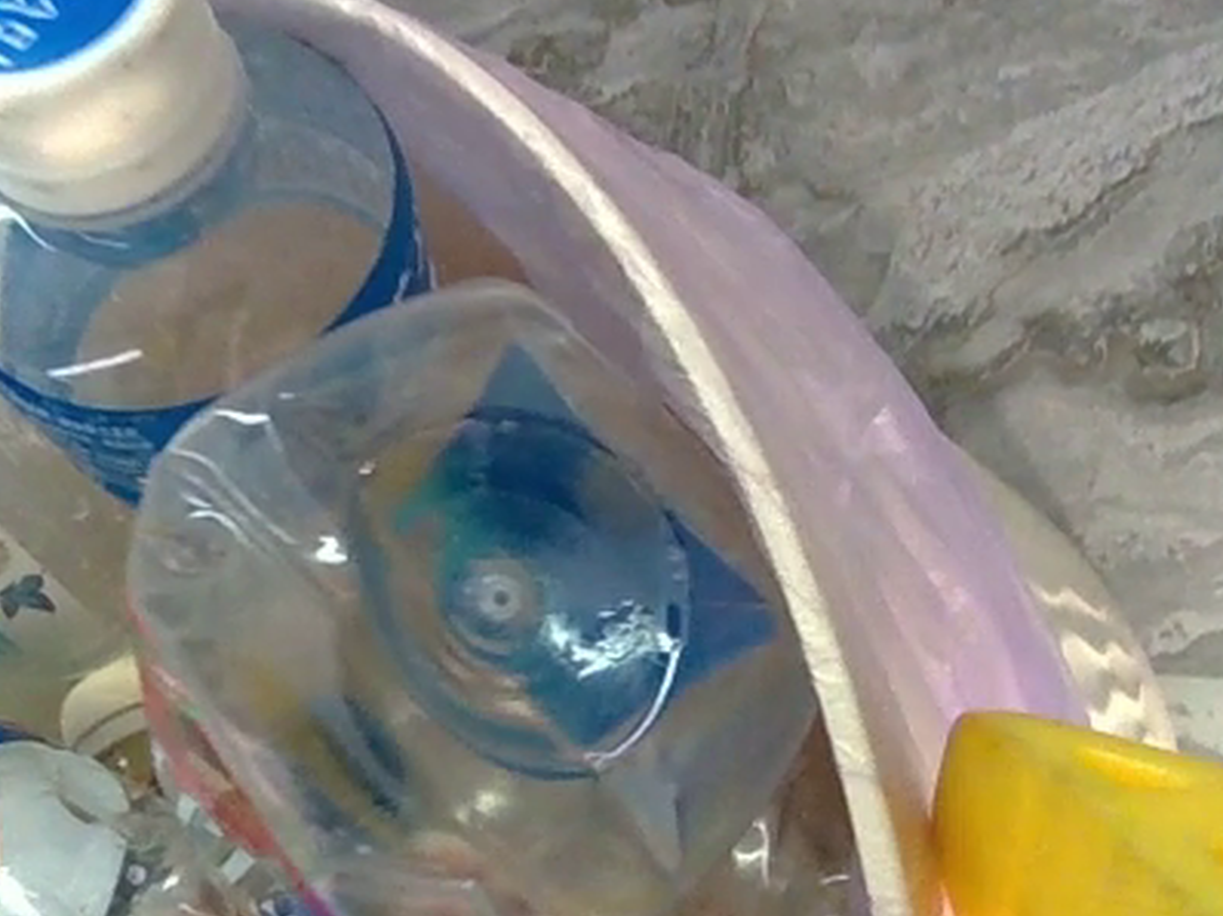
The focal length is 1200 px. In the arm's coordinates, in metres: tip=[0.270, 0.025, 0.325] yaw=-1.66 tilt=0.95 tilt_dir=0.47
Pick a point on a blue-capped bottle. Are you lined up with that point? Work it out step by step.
Blue-capped bottle: at (124, 173)
Spot straight below the gripper: (578, 772)
Gap right in the picture: about -0.036 m
Gap up in the picture: about 0.060 m
Picture right, in the arm's axes = (cos(yaw), sin(yaw)) = (cos(-1.66), sin(-1.66)) = (-0.089, -0.996)
Picture up, in the arm's axes = (-sin(yaw), cos(yaw)) = (0.996, -0.089)
Move = gap right * picture right + gap up * picture up = -0.036 * (-0.089, -0.996) + 0.060 * (0.996, -0.089) = (0.063, 0.031) m
Goal = tip + move = (0.270, 0.025) + (0.063, 0.031) = (0.333, 0.056) m
Distance to move = sqrt(0.063^2 + 0.031^2) = 0.070 m
Lined up (within 0.02 m)? 0.070 >= 0.02, so no
